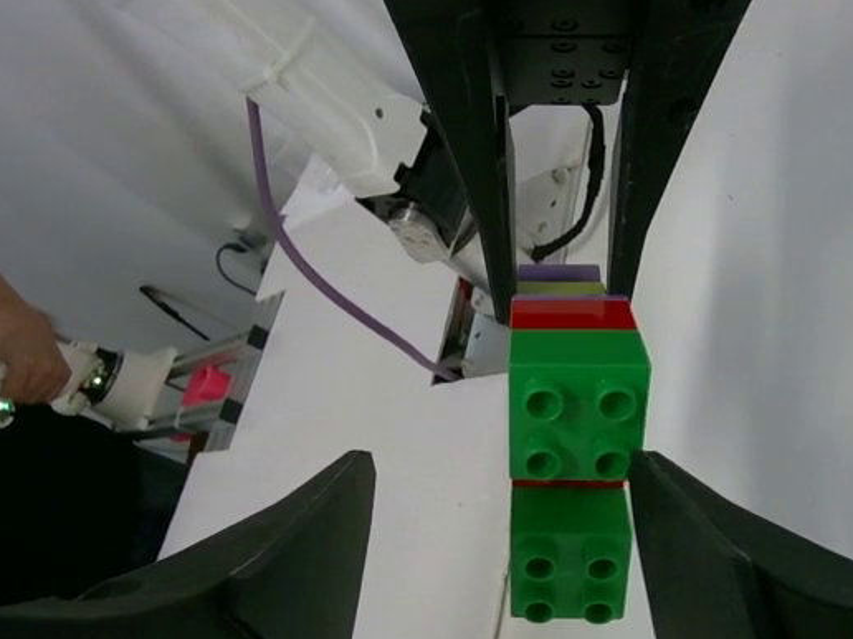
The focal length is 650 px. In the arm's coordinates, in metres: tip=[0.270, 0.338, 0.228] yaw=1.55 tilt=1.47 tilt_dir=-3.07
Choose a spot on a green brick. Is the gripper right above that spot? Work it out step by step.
Green brick: at (576, 382)
Going straight down, the gripper lands at: (534, 485)
Gap right in the picture ~ 0.021 m
Gap up in the picture ~ 0.016 m
Picture right, in the arm's axes = (cos(yaw), sin(yaw)) = (cos(1.55), sin(1.55)) = (0.021, 1.000)
Picture up, in the arm's axes = (-sin(yaw), cos(yaw)) = (-1.000, 0.021)
Move = gap right * picture right + gap up * picture up = 0.021 * (0.021, 1.000) + 0.016 * (-1.000, 0.021) = (-0.016, 0.021) m
Goal = tip + move = (0.270, 0.338) + (-0.016, 0.021) = (0.254, 0.359) m
Distance to move = sqrt((-0.016)**2 + 0.021**2) = 0.026 m
Lined up (within 0.02 m)? 0.026 >= 0.02, so no
